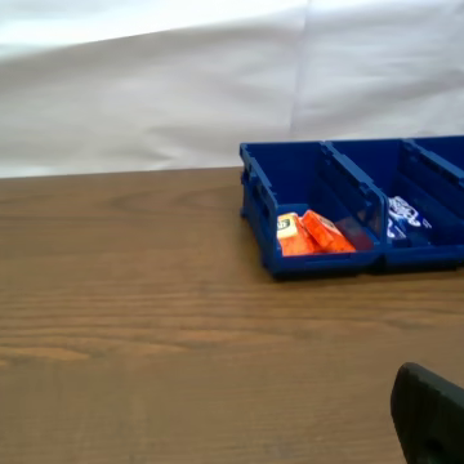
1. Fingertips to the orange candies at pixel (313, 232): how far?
32.5 cm
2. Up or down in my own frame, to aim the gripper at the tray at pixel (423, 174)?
down
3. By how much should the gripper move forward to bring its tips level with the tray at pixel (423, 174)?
36.9 cm
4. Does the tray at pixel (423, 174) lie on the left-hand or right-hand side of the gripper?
right
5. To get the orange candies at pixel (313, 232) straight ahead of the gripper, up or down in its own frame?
down
